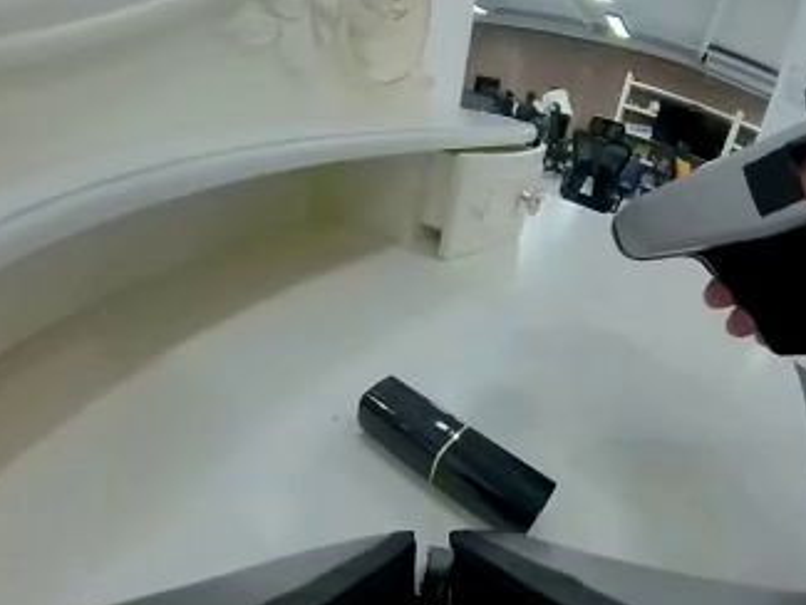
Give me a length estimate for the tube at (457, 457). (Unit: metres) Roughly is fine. Estimated 0.07 m.
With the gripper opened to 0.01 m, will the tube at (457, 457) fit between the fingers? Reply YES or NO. NO
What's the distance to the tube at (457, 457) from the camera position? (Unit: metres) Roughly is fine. Roughly 0.12 m.
